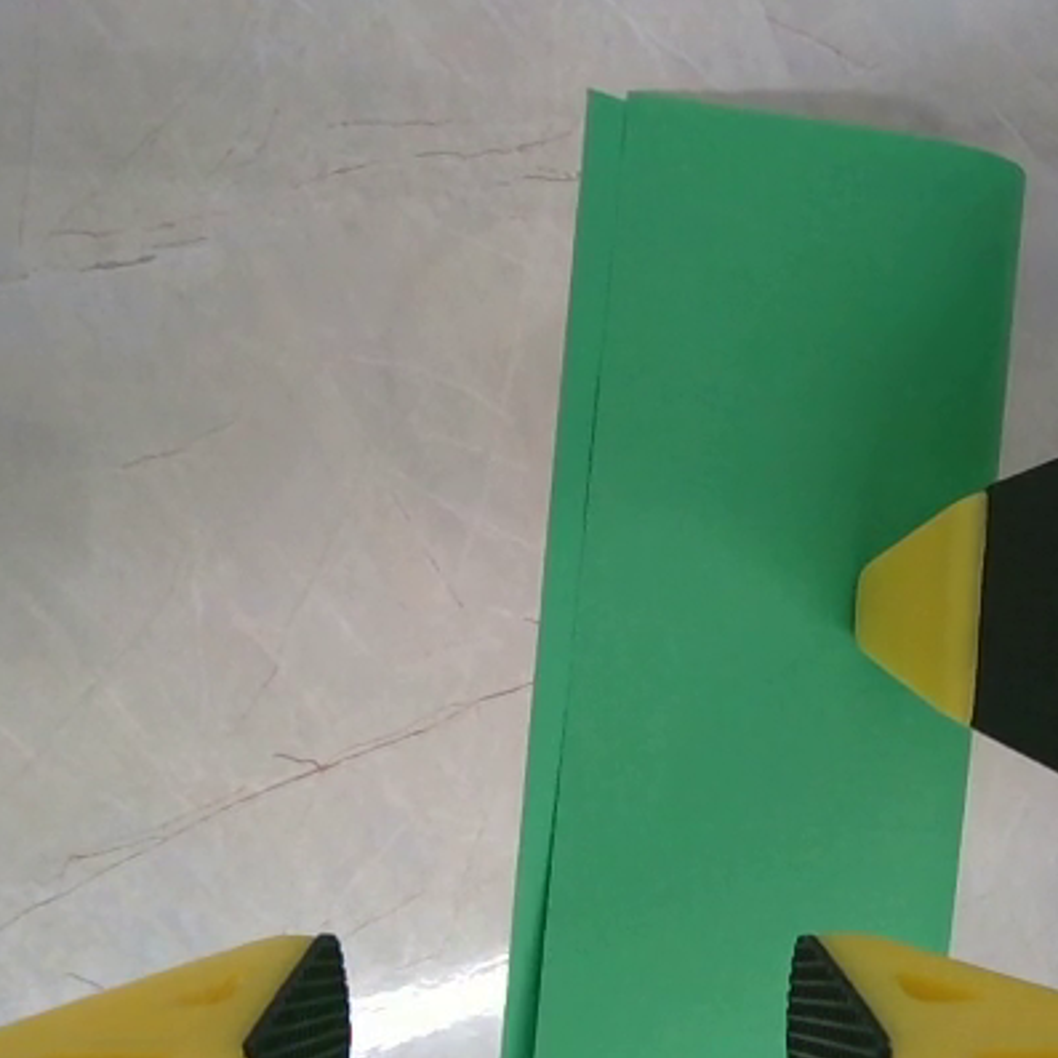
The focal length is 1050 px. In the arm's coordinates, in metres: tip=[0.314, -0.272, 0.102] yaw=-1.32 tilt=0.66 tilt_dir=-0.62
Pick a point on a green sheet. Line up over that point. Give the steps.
Green sheet: at (790, 321)
Where the gripper would land: (293, 797)
Gap right in the picture ~ 0.094 m
Gap up in the picture ~ 0.080 m
Picture right, in the arm's axes = (cos(yaw), sin(yaw)) = (cos(-1.32), sin(-1.32)) = (0.248, -0.969)
Picture up, in the arm's axes = (-sin(yaw), cos(yaw)) = (0.969, 0.248)
Move = gap right * picture right + gap up * picture up = 0.094 * (0.248, -0.969) + 0.080 * (0.969, 0.248) = (0.101, -0.071) m
New position = tip + move = (0.314, -0.272) + (0.101, -0.071) = (0.415, -0.343) m
Distance to move = sqrt(0.101**2 + (-0.071)**2) = 0.123 m
Lined up before the move (within 0.02 m)? 0.123 >= 0.02, so no
